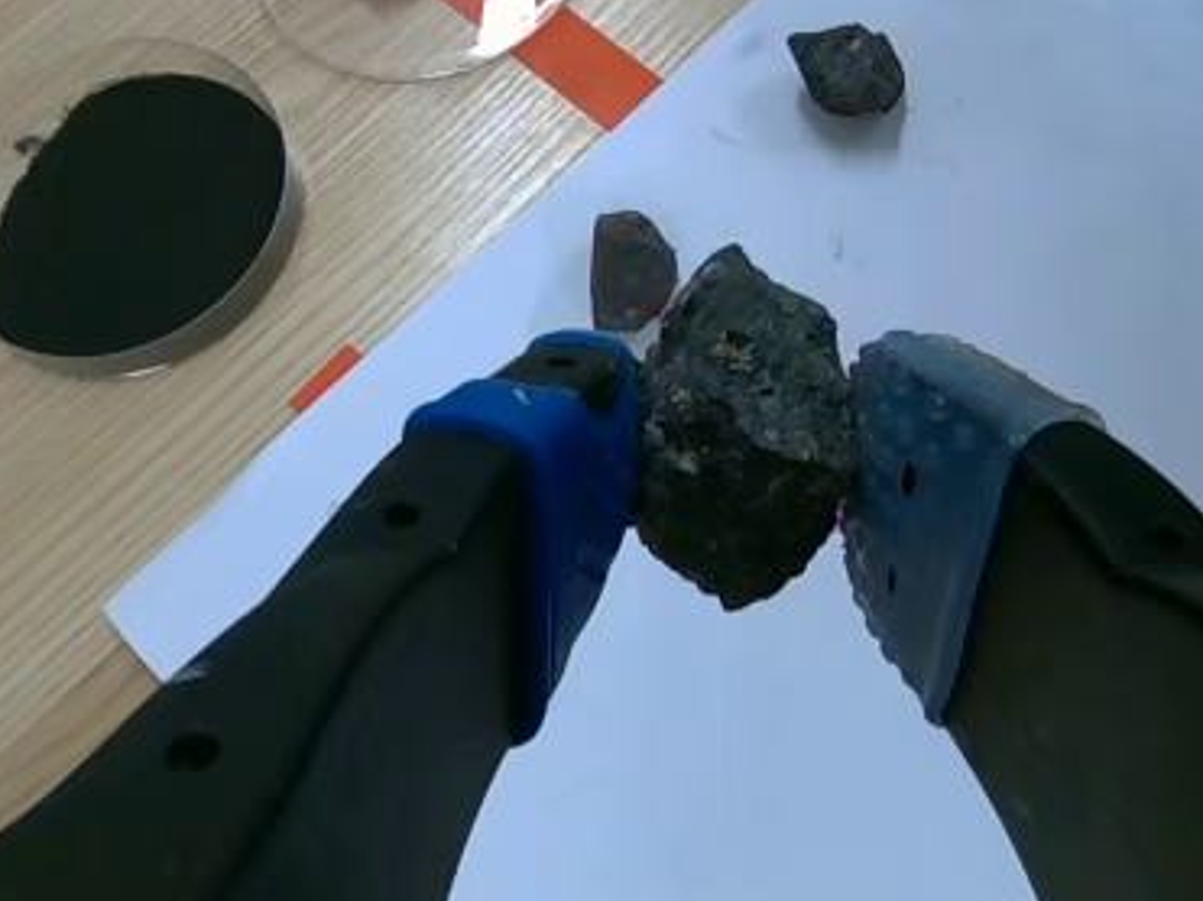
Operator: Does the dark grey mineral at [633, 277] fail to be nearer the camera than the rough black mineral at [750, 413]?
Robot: yes
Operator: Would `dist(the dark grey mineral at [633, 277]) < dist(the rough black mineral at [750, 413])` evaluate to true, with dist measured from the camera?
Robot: no
